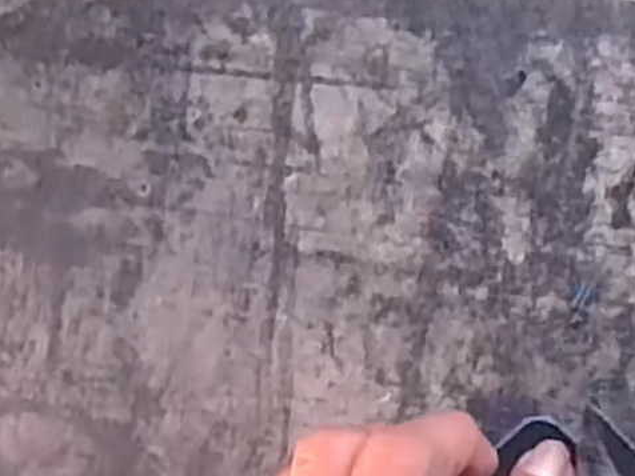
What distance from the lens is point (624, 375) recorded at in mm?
236

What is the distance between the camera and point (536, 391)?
0.240 metres

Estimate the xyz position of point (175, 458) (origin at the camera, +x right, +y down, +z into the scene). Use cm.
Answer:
(-4.1, 6.4, 25.9)

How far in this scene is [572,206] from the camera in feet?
0.771

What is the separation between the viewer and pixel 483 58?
236 millimetres

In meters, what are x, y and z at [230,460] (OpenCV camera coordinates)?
(-0.025, 0.064, 0.257)

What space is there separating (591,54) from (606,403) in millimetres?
93

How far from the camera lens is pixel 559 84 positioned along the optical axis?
233 mm

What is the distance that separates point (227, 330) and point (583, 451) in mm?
103

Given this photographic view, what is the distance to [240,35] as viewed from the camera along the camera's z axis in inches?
9.75

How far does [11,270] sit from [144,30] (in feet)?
0.267

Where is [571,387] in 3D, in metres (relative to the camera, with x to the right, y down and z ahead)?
(0.068, 0.040, 0.238)

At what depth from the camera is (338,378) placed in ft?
0.819

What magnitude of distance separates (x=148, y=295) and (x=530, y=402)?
0.112m

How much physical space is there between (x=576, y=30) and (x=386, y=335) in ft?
0.317

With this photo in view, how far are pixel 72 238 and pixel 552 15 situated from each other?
149 millimetres

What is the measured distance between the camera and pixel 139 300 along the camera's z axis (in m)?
0.259

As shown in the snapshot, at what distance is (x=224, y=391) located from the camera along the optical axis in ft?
0.839
